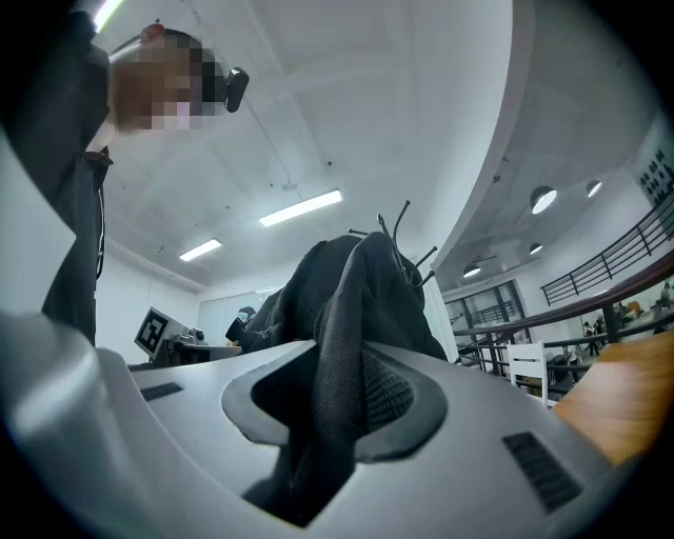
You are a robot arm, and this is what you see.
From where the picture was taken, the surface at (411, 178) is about 2.2 m away.
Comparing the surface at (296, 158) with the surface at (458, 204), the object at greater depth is the surface at (296, 158).
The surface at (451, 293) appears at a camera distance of 4.3 m.
